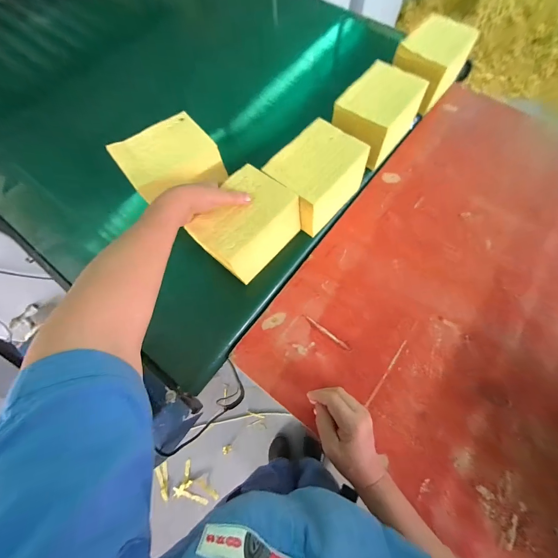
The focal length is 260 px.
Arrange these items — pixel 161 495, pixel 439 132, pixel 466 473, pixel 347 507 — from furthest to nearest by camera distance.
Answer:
pixel 161 495 → pixel 439 132 → pixel 466 473 → pixel 347 507

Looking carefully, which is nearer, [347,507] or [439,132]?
[347,507]

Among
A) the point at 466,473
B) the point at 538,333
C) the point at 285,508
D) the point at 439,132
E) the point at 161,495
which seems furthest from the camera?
the point at 161,495

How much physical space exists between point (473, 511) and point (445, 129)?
0.74 m

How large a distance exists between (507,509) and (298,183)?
0.57 m

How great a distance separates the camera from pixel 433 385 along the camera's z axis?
1.424 ft

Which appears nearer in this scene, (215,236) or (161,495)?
(215,236)

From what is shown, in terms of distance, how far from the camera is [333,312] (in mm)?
479

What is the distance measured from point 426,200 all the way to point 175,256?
1.729ft

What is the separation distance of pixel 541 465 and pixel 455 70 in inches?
31.62

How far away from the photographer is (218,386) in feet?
3.94

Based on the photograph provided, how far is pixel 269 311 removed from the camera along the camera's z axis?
1.608 ft

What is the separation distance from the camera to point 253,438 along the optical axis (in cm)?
115.1

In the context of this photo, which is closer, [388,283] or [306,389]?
[306,389]

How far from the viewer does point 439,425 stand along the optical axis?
1.363 ft

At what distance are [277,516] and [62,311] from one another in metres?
0.24

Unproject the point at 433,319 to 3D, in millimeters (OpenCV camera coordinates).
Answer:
(274, 72, 469)

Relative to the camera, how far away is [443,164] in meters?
0.60

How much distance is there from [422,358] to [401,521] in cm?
22.4

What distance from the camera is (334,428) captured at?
0.36m

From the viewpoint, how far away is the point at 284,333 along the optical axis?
0.47m

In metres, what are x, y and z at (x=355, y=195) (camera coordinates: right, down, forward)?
(0.163, -0.180, 0.565)

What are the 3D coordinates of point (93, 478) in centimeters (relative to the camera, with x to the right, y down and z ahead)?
(-10.5, 11.3, 15.0)
